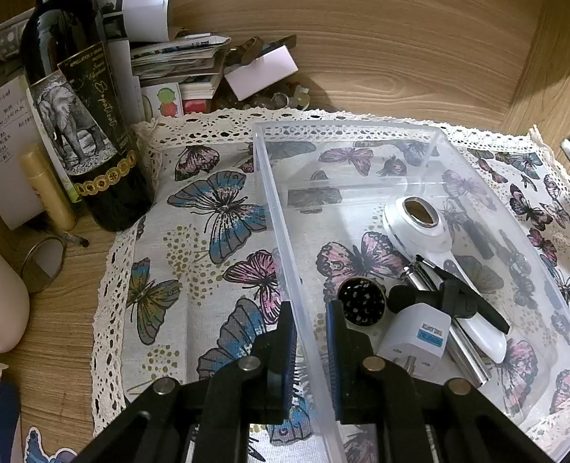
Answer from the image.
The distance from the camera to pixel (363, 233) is 8.7 in.
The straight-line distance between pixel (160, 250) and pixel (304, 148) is 5.4 in.
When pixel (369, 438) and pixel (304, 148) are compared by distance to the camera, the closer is pixel (369, 438).
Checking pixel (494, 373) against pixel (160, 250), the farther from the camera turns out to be pixel (160, 250).
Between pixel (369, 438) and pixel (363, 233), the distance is 6.1 in.
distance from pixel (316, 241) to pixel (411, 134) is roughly 4.6 in
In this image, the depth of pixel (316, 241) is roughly 8.4 in.
